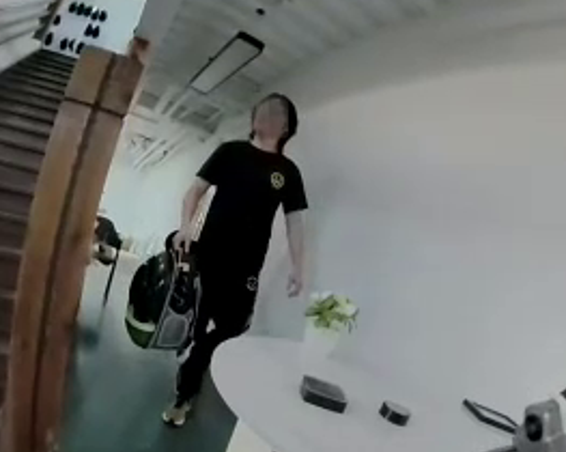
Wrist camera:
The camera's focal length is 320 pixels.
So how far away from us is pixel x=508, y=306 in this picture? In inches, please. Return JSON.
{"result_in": 39.6}
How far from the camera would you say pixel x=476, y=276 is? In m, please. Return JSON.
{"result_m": 1.147}
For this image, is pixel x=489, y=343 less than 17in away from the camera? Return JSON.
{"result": false}
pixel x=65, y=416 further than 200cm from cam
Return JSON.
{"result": false}
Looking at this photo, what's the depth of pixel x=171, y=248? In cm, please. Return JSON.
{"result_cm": 138.9}
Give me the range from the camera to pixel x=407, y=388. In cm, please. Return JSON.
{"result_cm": 65.7}
